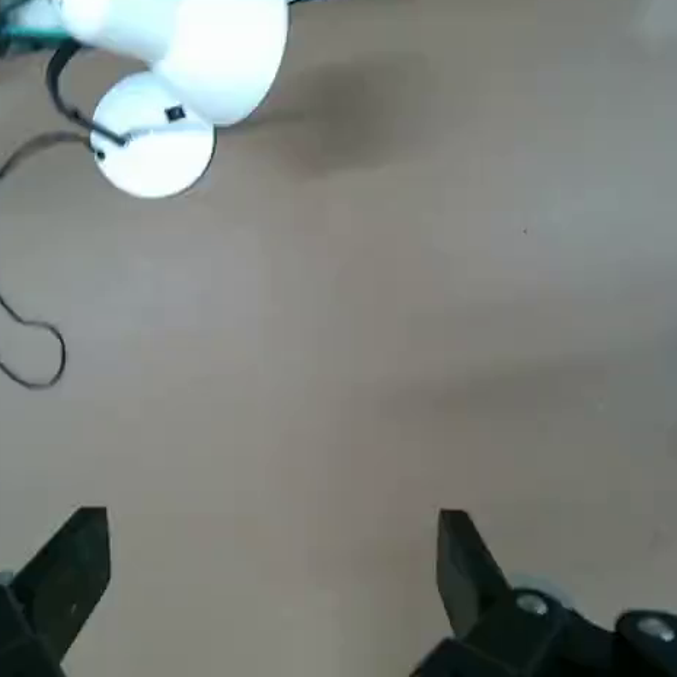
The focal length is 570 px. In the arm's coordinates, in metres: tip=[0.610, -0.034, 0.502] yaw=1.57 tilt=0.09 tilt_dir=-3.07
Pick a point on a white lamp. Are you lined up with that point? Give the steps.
White lamp: pixel (208, 35)
Where the gripper would land: (310, 365)
Gap right in the image ~ -0.055 m
Gap up in the image ~ 0.229 m
Image right, in the arm's axes = (cos(yaw), sin(yaw)) = (cos(1.57), sin(1.57)) = (0.001, 1.000)
Image up, in the arm's axes = (-sin(yaw), cos(yaw)) = (-1.000, 0.001)
Move = gap right * image right + gap up * image up = -0.055 * (0.001, 1.000) + 0.229 * (-1.000, 0.001) = (-0.229, -0.055) m
Goal = tip + move = (0.610, -0.034) + (-0.229, -0.055) = (0.381, -0.089) m
Distance to move = sqrt((-0.229)**2 + (-0.055)**2) = 0.236 m
Lined up (within 0.02 m)? 0.236 >= 0.02, so no
